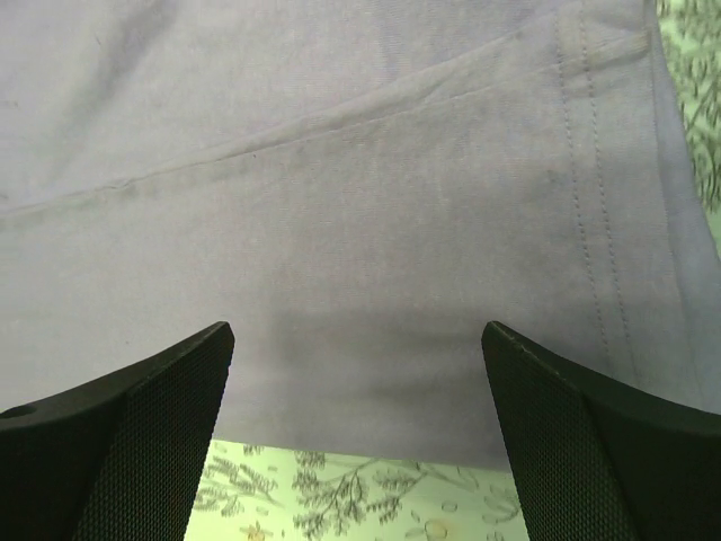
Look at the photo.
the fabric seen at 484,174 lateral position vs fingertips (cm; use signs: + is right):
4
the fabric seen at 484,174 forward separation from fingertips along the approach axis (cm):
3
